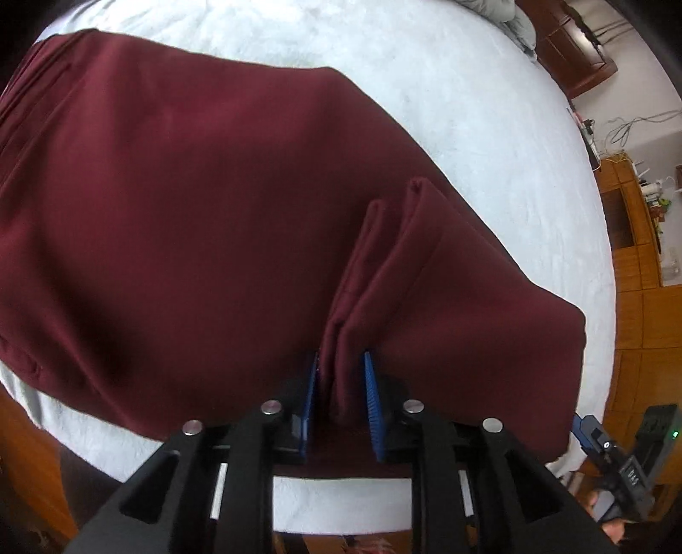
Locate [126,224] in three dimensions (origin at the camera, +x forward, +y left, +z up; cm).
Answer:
(8.9, 9.7, 3.0)

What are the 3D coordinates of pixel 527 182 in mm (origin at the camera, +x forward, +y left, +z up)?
(235, -224, 128)

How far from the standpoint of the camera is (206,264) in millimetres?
98

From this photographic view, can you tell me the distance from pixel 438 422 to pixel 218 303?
0.304 feet

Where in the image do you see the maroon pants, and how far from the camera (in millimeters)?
[192,204], 97 millimeters

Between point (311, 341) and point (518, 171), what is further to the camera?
point (518, 171)

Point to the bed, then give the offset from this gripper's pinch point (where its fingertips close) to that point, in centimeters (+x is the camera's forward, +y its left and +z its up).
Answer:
(448, 85), offset (8.1, -12.3, 26.5)

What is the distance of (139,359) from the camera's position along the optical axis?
9.2cm

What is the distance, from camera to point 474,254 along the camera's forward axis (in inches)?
4.81

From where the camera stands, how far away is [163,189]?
9.3cm

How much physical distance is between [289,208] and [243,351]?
0.062 m

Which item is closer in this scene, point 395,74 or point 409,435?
point 409,435

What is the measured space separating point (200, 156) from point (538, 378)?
0.781 feet

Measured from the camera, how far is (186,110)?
97 mm

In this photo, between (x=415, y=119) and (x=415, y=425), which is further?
(x=415, y=119)

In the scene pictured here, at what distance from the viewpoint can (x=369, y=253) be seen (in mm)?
112

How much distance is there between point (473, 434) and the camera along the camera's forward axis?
0.069 m

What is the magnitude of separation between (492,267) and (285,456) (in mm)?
133

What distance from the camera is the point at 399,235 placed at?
113 mm
